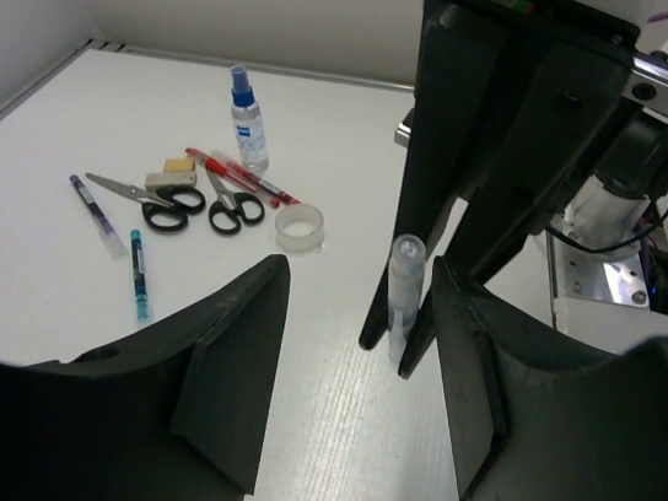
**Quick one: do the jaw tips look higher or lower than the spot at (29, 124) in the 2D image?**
lower

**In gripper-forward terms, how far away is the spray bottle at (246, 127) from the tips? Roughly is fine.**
roughly 32cm

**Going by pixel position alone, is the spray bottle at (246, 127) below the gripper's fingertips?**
no

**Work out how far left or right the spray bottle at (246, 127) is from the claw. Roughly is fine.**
left 14cm

